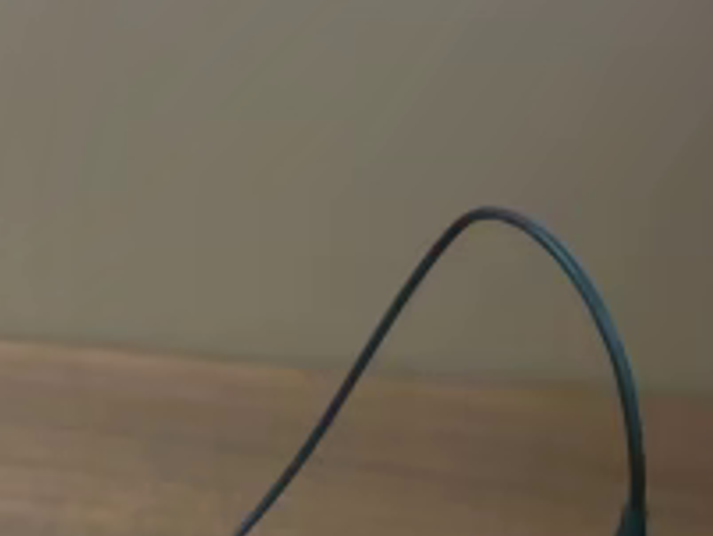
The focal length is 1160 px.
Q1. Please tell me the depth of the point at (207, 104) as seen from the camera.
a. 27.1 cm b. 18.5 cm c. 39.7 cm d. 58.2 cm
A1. d.

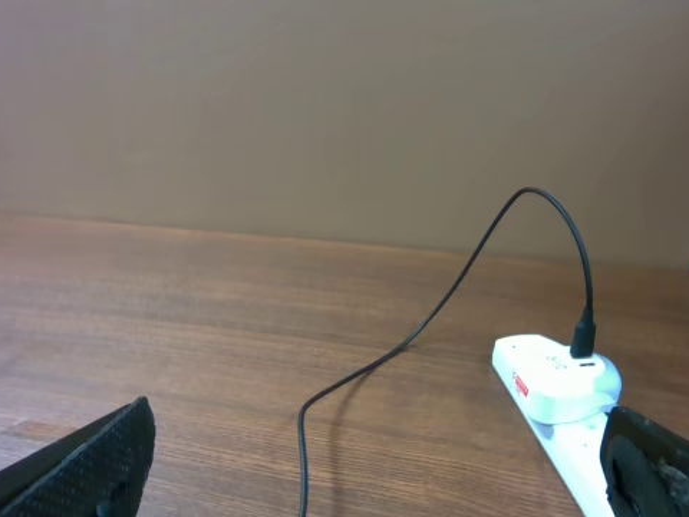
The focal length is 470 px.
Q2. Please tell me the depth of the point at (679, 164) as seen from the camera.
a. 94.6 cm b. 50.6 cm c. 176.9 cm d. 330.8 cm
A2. b.

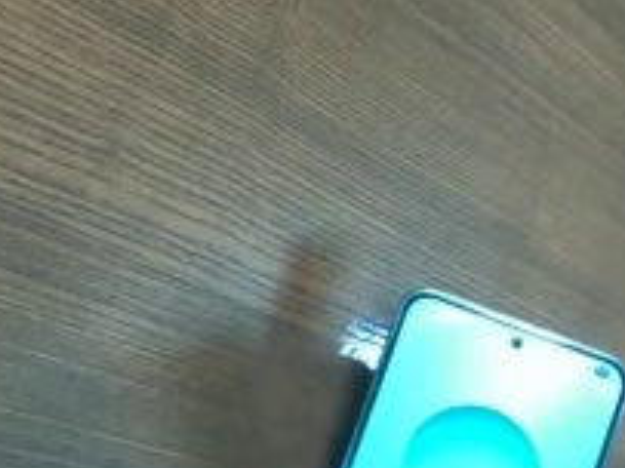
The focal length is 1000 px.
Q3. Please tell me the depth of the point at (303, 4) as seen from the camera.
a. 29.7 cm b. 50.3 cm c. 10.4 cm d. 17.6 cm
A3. a.

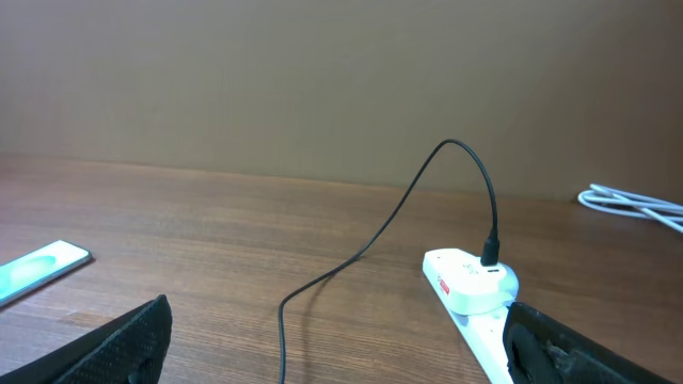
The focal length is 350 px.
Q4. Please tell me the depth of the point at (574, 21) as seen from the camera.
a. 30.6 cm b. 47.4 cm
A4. b.

